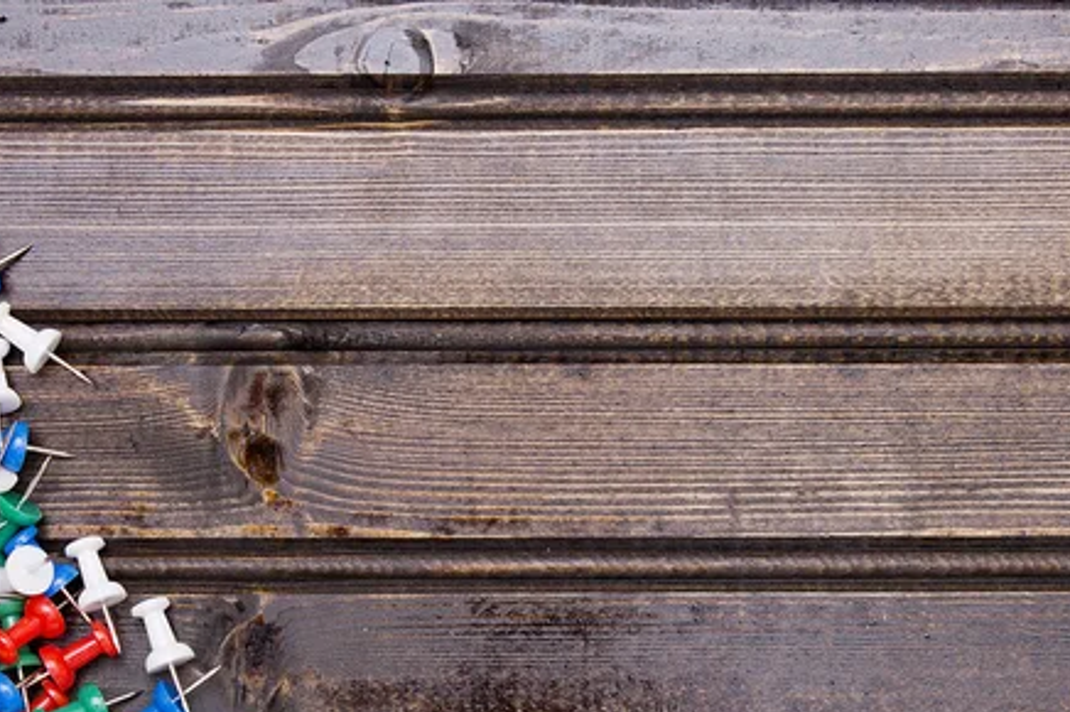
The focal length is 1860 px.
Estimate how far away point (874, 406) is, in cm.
34.2
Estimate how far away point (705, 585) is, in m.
0.344
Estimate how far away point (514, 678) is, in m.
0.343
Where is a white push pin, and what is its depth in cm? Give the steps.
Pixel: (163, 642)
Endpoints: (148, 597), (185, 710)
Span in pixels = sqrt((185 - 148)^2 + (710 - 597)^2) = 119 px
Actual span: about 2.1 cm
Depth = focal length * actual span / span in pixels = 1860 * 2.1 / 119 = 32.8 cm
